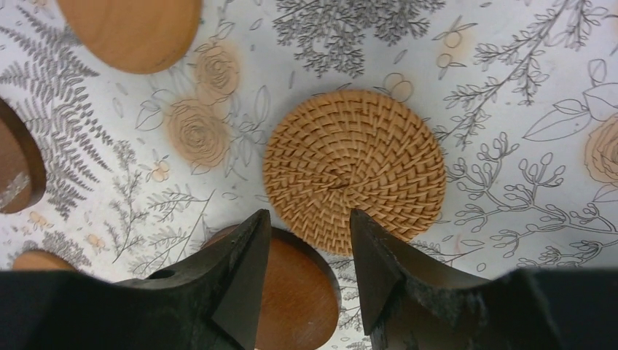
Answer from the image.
The camera's distance to pixel (321, 194) comes out to 0.18 m.
The real-world distance between pixel (566, 198) and pixel (52, 131) is approximately 0.32 m.
The range from the camera to pixel (17, 52) is 0.20 m.
A string stretched from pixel (321, 194) to pixel (17, 52) would measure 0.22 m.
Pixel (359, 60) has a depth from the camera of 0.15 m.
